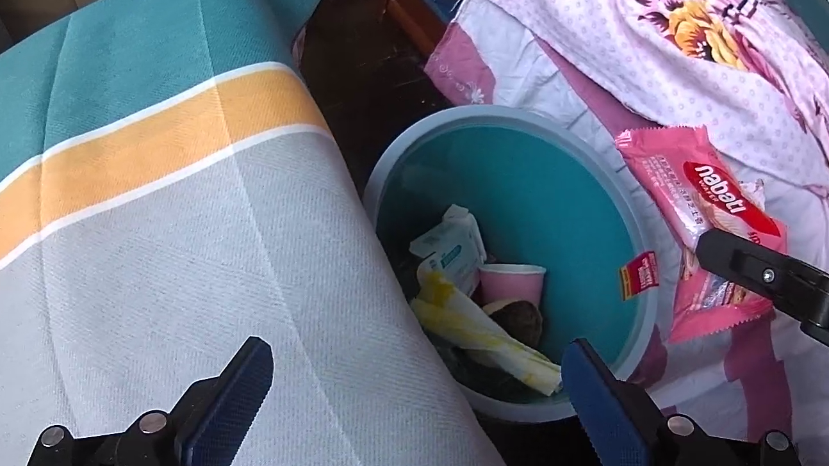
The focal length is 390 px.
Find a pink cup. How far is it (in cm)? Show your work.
Location: (498, 280)
Endpoints: (480, 283), (542, 286)
Apparent size = √((542 - 480)² + (286 - 283)²) = 62 px
Physical size ≈ 6.5 cm
Distance from the camera = focal length · physical size / apparent size = 390 · 6.5 / 62 = 40.9 cm
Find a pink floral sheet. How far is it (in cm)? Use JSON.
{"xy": [630, 15], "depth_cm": 27.1}
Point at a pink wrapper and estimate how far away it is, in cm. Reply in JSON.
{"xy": [676, 164], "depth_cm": 16.4}
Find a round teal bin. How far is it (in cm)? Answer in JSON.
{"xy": [544, 200], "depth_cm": 36.2}
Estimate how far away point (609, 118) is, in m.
0.36
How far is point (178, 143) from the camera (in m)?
0.17
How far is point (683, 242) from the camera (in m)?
0.15
